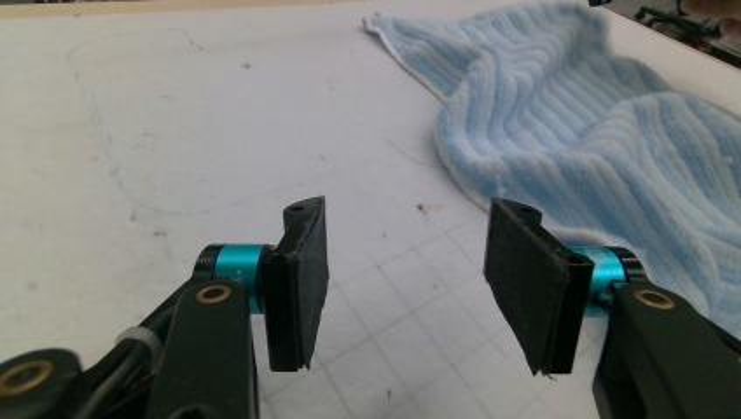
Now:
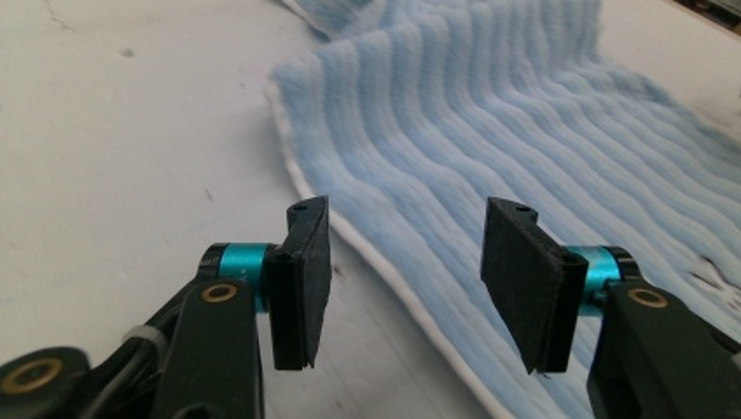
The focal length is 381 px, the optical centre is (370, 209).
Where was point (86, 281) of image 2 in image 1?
[250, 205]
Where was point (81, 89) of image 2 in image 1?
[219, 89]
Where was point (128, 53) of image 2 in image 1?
[246, 66]
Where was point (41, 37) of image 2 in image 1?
[185, 55]
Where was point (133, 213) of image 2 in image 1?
[272, 167]
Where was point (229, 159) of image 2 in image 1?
[331, 137]
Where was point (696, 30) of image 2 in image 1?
[692, 59]
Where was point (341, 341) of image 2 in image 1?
[430, 252]
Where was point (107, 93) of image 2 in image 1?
[237, 91]
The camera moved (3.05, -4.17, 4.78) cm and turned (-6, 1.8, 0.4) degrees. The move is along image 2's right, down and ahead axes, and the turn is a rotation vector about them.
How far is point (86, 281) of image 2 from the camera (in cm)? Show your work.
Same point in image 1: (250, 205)
Lens distortion: small
Without the rotation = (250, 205) rotated by (6, -1.8, -0.4) degrees = (236, 166)
Disparity in x = 236 − 86 = 150 px
Pixels from centre = 236 − 370 = -134 px
Depth = (focal length × move right − pixels from centre × move ahead) ÷ disparity = (381 × 3.05 − (-134) × 4.78) ÷ 150 = (1162.05 − (-640.52)) ÷ 150 = 1802.57 ÷ 150 = 12.0 cm
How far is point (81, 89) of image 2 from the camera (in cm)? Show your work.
Same point in image 1: (219, 89)
Lens distortion: small
Without the rotation = (219, 89) rotated by (6, -1.8, -0.4) degrees = (198, 43)
Disparity in x = 198 − 81 = 117 px
Pixels from centre = 198 − 370 = -172 px
Depth = (focal length × move right − pixels from centre × move ahead) ÷ disparity = (381 × 3.05 − (-172) × 4.78) ÷ 117 = (1162.05 − (-822.16)) ÷ 117 = 1984.21 ÷ 117 = 17.0 cm
